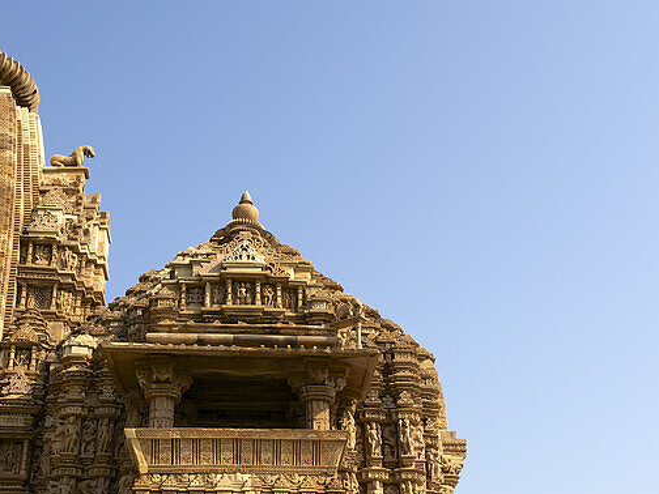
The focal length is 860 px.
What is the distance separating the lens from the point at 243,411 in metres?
19.3

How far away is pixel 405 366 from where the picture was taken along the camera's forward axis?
21032 millimetres

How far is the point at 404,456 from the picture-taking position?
19753 mm

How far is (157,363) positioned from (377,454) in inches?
236

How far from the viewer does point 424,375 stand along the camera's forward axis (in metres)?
22.5

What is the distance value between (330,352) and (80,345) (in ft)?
25.8

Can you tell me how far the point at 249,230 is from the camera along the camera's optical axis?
2168cm

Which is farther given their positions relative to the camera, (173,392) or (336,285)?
(336,285)

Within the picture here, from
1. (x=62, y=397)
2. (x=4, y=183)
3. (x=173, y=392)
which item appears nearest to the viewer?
(x=173, y=392)

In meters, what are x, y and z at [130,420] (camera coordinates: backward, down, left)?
(-18.48, 3.80, 4.37)

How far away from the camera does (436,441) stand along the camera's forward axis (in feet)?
72.9

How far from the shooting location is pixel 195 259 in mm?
19896

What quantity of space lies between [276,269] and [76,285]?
32.3 ft

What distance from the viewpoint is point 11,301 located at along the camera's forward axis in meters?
25.3

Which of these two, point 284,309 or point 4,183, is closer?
point 284,309

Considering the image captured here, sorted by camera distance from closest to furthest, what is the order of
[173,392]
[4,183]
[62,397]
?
[173,392] → [62,397] → [4,183]

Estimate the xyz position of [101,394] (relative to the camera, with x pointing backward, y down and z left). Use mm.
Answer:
(-20562, 3595, 5558)

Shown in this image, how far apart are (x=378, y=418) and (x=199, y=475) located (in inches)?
245

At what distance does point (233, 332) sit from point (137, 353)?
200 cm

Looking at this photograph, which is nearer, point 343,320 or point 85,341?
point 343,320

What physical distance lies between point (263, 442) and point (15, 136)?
59.1 feet

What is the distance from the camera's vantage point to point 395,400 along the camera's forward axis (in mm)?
20809

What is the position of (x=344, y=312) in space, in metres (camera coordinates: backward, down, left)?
(-18.72, 1.46, -0.31)
